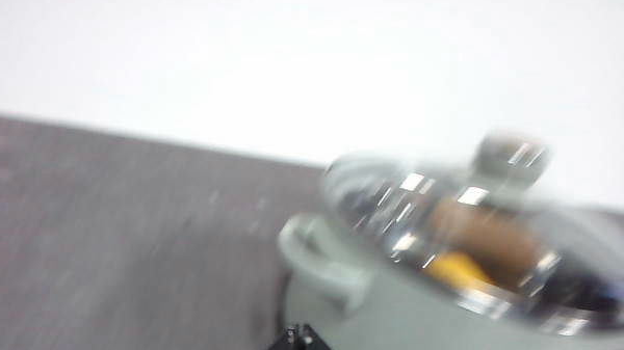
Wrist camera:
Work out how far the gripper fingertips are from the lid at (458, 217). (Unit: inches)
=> roughly 12.7 inches
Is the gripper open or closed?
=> Only a small dark tip shows at the bottom edge, so it isn't clear whether the gripper is open or closed.
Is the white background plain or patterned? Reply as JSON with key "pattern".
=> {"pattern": "plain"}
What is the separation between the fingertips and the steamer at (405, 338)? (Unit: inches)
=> roughly 5.8 inches
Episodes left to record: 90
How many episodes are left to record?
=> There are 90 episodes left to record.
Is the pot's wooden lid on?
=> The lid is see-through, not wooden.
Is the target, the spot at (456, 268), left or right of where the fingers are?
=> right
